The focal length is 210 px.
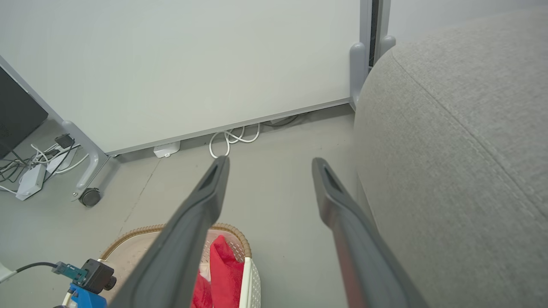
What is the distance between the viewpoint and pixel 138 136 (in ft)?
2.433

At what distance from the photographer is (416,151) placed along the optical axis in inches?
7.73

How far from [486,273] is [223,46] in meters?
0.611

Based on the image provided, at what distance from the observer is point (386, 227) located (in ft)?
0.907

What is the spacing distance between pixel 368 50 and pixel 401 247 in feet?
1.741

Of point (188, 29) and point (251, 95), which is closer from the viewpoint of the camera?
point (188, 29)

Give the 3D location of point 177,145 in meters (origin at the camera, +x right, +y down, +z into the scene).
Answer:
(-0.372, -0.029, 0.823)

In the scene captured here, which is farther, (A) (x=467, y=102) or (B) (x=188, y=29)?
(B) (x=188, y=29)

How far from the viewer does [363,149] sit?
1.139ft

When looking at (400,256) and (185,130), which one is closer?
(400,256)

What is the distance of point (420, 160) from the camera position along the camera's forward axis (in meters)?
0.191

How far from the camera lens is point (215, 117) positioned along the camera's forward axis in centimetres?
69.9

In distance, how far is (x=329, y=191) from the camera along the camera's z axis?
7.9cm

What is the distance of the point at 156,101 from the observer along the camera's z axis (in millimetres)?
648

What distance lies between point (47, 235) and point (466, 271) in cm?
105.6

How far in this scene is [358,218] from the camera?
0.069 m

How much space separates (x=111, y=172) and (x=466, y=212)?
40.74 inches

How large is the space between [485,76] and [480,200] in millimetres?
116

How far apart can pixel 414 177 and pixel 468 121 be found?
0.211 feet

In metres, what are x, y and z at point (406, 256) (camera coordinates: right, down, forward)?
(0.146, 0.113, 0.221)

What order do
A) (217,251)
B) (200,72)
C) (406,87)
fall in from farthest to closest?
(200,72) → (217,251) → (406,87)

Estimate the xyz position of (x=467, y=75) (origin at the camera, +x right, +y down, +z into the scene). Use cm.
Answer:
(18.1, -7.2, 18.4)

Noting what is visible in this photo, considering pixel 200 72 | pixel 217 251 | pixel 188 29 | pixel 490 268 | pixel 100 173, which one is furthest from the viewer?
pixel 100 173
